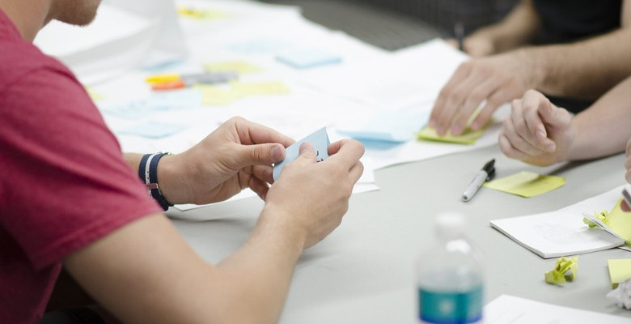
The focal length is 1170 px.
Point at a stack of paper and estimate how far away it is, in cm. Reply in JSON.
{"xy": [562, 228], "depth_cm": 125.0}
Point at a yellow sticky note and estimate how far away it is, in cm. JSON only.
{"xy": [527, 184], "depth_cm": 137.5}
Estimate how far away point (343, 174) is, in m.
1.21
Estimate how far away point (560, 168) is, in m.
1.43
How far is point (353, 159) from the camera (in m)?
1.22
